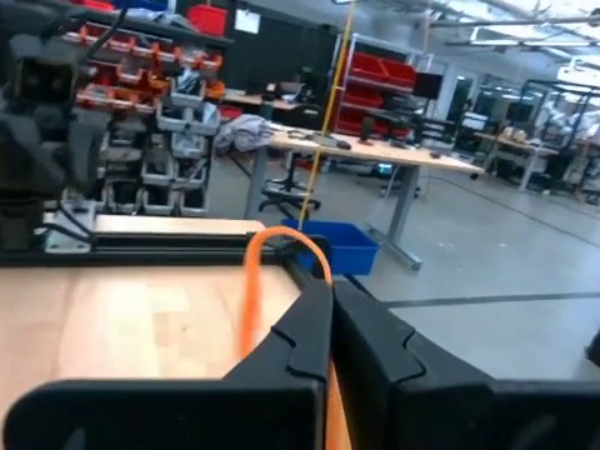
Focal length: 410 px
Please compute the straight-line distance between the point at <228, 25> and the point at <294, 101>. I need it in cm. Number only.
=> 130.8
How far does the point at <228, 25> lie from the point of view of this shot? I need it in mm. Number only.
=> 2150
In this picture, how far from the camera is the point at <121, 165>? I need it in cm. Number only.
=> 208.1
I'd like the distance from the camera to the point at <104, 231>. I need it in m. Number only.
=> 0.589
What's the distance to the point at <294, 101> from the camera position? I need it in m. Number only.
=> 3.414
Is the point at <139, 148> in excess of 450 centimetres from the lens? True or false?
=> false
